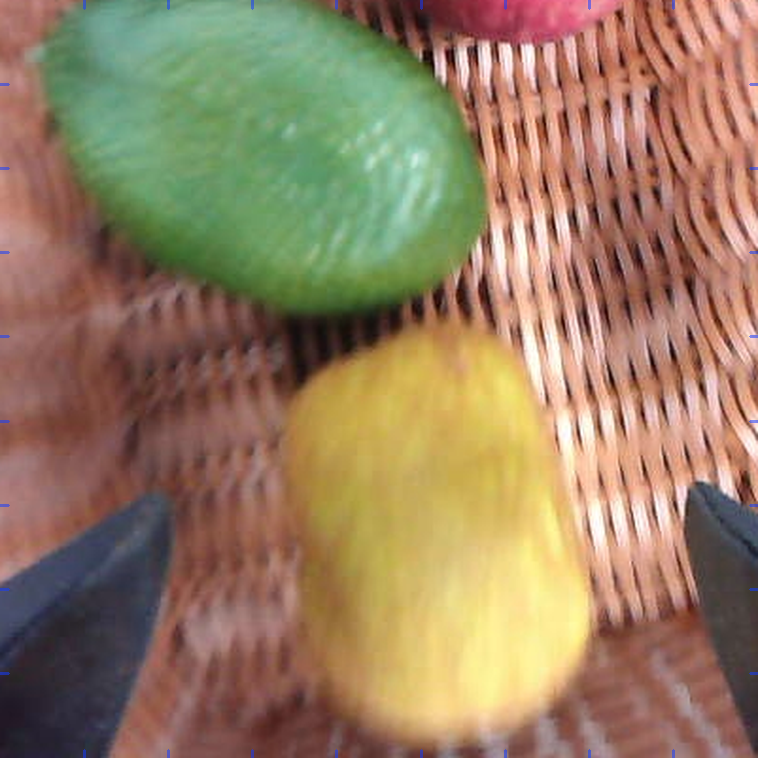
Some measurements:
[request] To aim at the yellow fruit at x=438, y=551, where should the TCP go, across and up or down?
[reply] 0.0 in to the left and 0.6 in down in the gripper's own frame.
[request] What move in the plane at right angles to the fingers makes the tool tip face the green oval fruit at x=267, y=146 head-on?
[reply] Move 1.1 in to the left and 1.8 in up to align with the green oval fruit at x=267, y=146.
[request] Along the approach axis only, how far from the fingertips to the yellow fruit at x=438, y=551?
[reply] Estimated 0.5 in.
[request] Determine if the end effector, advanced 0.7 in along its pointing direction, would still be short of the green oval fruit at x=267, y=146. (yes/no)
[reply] yes
